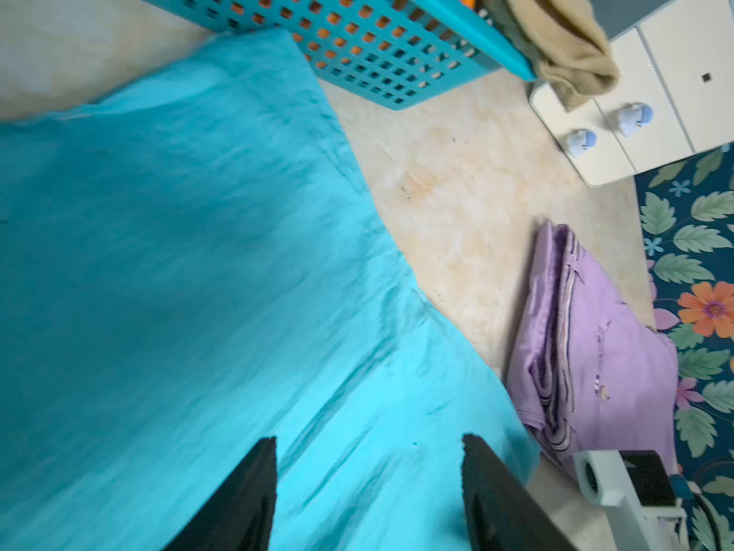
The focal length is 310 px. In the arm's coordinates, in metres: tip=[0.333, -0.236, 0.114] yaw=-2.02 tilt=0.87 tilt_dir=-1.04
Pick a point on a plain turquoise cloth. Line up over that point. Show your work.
Plain turquoise cloth: at (189, 305)
Going straight down, the gripper lands at: (293, 409)
Gap right in the image ≈ -0.052 m
Gap up in the image ≈ 0.048 m
Image right, in the arm's axes = (cos(yaw), sin(yaw)) = (cos(-2.02), sin(-2.02)) = (-0.434, -0.901)
Image up, in the arm's axes = (-sin(yaw), cos(yaw)) = (0.901, -0.434)
Move = gap right × image right + gap up × image up = -0.052 × (-0.434, -0.901) + 0.048 × (0.901, -0.434) = (0.066, 0.026) m
New position = tip + move = (0.333, -0.236) + (0.066, 0.026) = (0.399, -0.210) m
Length of the move = √(0.066² + 0.026²) = 0.071 m
Lined up already (within 0.02 m)? 0.071 ≥ 0.02, so no
